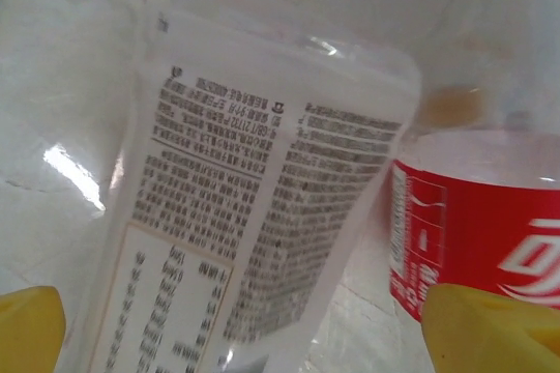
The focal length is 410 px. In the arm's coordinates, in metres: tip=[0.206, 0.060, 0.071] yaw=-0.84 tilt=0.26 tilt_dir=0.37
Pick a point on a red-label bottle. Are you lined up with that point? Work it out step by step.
Red-label bottle: pixel (493, 247)
Going straight down, the gripper lands at: (241, 307)
Error right in the picture ≈ 0.060 m
Error up in the picture ≈ 0.012 m
Picture right, in the arm's axes = (cos(yaw), sin(yaw)) = (cos(-0.84), sin(-0.84)) = (0.667, -0.745)
Picture up, in the arm's axes = (-sin(yaw), cos(yaw)) = (0.745, 0.667)
Move = error right × picture right + error up × picture up = 0.060 × (0.667, -0.745) + 0.012 × (0.745, 0.667) = (0.049, -0.037) m
Goal = tip + move = (0.206, 0.060) + (0.049, -0.037) = (0.255, 0.023) m
Distance to move = √(0.049² + (-0.037)²) = 0.061 m
Lined up (within 0.02 m)? 0.061 ≥ 0.02, so no
